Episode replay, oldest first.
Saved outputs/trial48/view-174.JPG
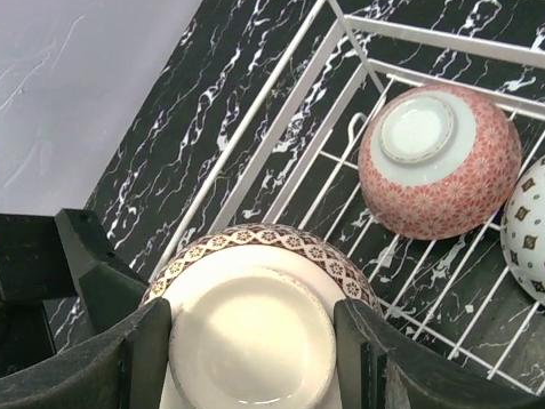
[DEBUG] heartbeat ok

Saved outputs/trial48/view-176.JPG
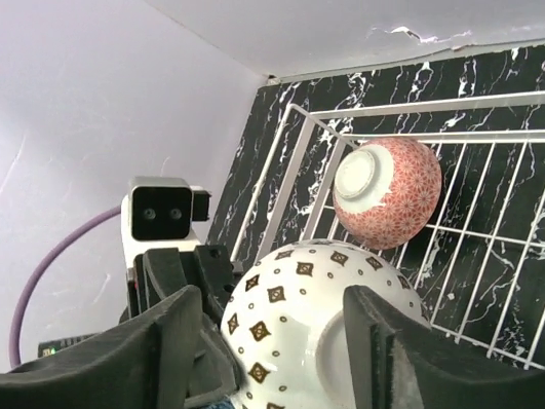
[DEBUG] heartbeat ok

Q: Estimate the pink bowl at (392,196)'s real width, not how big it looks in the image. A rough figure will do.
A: Around 0.10 m across.
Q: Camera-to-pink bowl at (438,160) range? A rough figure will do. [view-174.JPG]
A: About 0.28 m.
